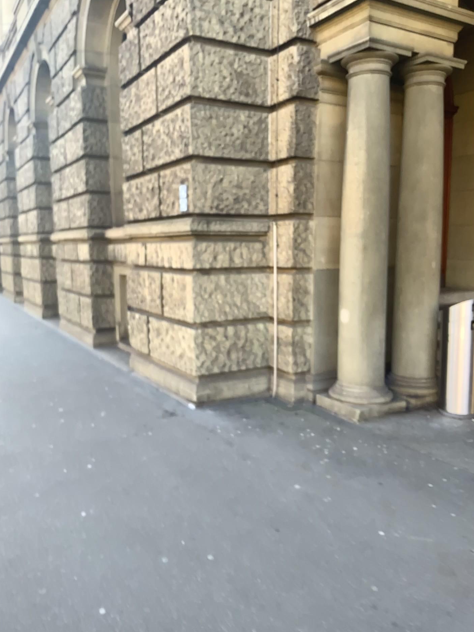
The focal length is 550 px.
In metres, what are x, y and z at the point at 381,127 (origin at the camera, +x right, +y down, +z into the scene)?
(1.24, -1.62, 4.66)

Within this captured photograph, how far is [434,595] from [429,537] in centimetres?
48

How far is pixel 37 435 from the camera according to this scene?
14.1ft

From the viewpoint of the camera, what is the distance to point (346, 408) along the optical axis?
15.4 ft

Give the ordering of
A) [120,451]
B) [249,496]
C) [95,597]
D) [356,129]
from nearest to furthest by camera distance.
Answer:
1. [95,597]
2. [249,496]
3. [120,451]
4. [356,129]

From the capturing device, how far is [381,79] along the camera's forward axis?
460 centimetres

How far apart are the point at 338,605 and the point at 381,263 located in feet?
10.1

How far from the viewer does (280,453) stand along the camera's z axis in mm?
3986

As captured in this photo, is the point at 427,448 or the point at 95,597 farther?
the point at 427,448

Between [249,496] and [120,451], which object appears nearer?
[249,496]

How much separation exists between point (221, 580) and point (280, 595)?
0.28 m

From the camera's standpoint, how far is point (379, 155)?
4633 millimetres

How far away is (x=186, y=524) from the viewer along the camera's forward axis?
118 inches

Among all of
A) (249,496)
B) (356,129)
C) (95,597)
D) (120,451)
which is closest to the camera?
(95,597)

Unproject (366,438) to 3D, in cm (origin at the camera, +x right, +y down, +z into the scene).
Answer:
(101, 95, 426)

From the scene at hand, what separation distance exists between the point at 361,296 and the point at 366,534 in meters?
2.28

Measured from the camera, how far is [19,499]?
10.7 feet

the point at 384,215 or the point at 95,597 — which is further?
the point at 384,215

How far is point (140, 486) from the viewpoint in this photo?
3.44 metres

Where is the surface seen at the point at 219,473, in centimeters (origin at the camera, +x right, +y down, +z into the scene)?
(-12, 105, 365)

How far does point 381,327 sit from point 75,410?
9.39ft

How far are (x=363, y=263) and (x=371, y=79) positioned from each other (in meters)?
1.54

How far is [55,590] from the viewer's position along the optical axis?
2.43 meters
